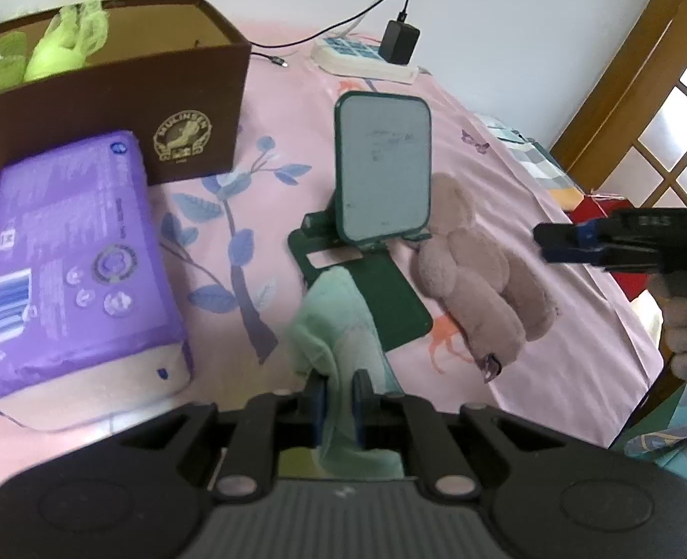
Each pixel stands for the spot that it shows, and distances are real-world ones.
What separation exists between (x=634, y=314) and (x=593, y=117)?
129.4 cm

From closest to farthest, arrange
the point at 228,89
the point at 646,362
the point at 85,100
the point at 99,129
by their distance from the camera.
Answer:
the point at 85,100, the point at 99,129, the point at 228,89, the point at 646,362

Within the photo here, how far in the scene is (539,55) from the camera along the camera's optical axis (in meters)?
0.884

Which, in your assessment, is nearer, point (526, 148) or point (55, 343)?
point (55, 343)

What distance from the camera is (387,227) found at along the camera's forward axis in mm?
219

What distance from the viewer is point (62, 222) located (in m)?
0.146

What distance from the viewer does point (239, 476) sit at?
0.198 feet

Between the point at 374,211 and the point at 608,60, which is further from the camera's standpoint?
the point at 608,60

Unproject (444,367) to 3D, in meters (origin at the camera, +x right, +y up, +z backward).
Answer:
(0.068, -0.059, -0.241)

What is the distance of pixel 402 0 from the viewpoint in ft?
2.055

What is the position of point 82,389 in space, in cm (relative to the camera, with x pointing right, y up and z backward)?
(-11.2, -4.6, -12.5)

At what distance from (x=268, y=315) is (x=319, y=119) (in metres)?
0.261

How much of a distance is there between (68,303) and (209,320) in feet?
0.304

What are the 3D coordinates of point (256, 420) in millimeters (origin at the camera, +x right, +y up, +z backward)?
(-21, -34, -84)

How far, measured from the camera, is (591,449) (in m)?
0.062

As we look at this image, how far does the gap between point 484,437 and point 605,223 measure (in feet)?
0.655

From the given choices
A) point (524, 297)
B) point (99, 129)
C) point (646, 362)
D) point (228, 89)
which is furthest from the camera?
point (646, 362)

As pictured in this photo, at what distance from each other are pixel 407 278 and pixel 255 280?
0.114 m

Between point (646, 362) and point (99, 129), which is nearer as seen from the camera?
point (99, 129)

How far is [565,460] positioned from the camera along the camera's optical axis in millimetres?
61

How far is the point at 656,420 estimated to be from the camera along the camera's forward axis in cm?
79.6

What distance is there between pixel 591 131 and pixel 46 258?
1766mm

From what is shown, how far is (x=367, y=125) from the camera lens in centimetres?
19.0
